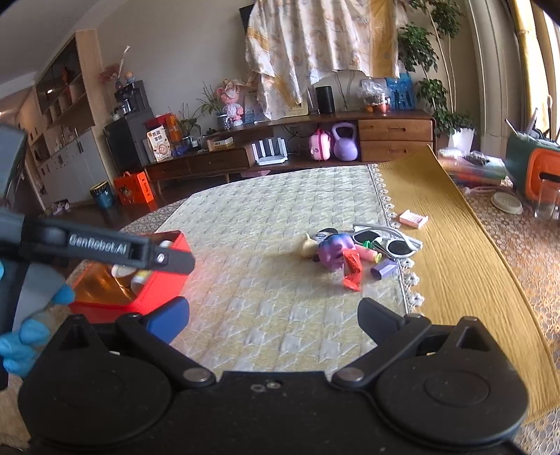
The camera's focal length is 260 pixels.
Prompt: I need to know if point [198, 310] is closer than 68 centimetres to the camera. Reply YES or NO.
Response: YES

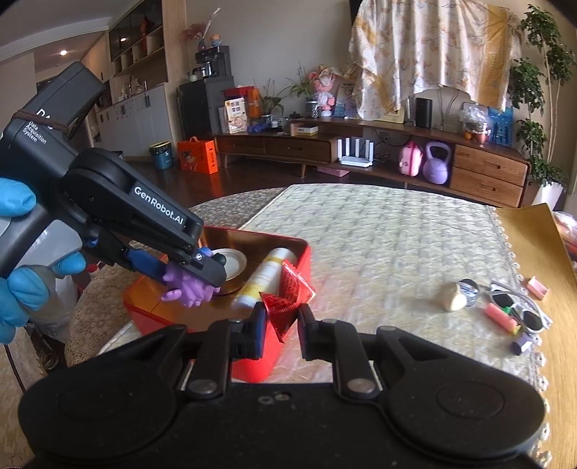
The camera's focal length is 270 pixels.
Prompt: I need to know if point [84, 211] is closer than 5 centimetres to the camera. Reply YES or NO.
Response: NO

